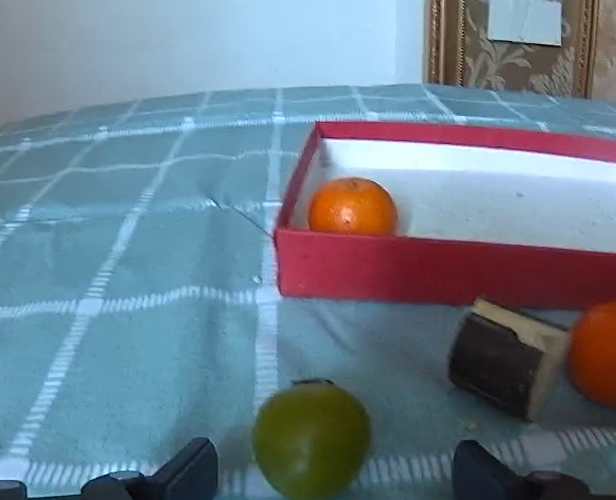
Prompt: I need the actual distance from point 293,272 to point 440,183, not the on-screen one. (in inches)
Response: Going straight from point 293,272 to point 440,183 covers 6.5 inches.

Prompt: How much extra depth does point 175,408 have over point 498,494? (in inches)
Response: The depth gap between point 498,494 and the farther point 175,408 is 3.3 inches.

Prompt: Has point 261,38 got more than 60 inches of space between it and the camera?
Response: no

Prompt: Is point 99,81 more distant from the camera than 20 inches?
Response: yes

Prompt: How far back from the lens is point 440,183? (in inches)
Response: Seen from the camera, point 440,183 lies at a depth of 14.1 inches.

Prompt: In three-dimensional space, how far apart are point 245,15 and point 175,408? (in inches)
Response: The straight-line distance between point 245,15 and point 175,408 is 31.0 inches.

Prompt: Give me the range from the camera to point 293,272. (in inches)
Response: In camera coordinates, point 293,272 has a depth of 9.3 inches.

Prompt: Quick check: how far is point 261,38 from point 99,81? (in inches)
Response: Taking depth into account, point 261,38 and point 99,81 are 10.6 inches apart.

